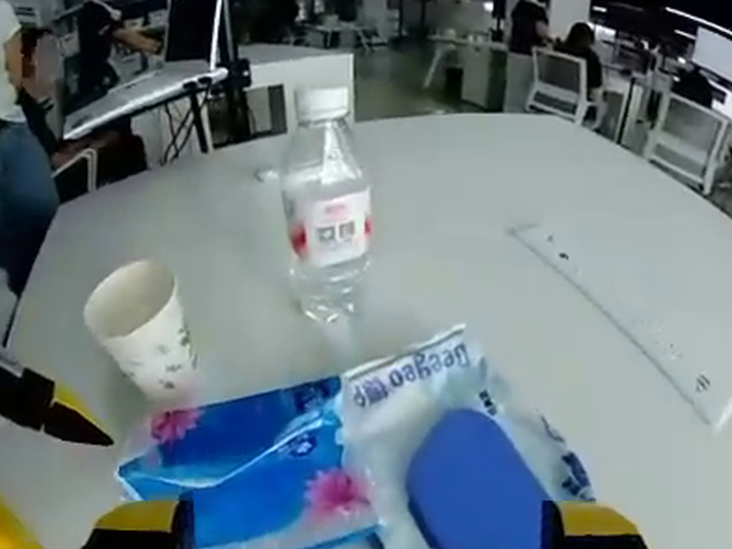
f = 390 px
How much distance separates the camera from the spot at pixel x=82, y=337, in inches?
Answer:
Approximately 11.4in.
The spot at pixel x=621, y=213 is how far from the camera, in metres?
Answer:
Its depth is about 0.485m.
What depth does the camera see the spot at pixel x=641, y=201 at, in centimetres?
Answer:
The spot at pixel x=641, y=201 sits about 53.1cm away.
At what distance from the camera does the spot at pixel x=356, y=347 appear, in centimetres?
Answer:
I'd say 28.3cm.
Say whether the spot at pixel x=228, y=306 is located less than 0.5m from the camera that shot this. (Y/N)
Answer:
Y
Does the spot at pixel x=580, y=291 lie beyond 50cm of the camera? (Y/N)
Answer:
N
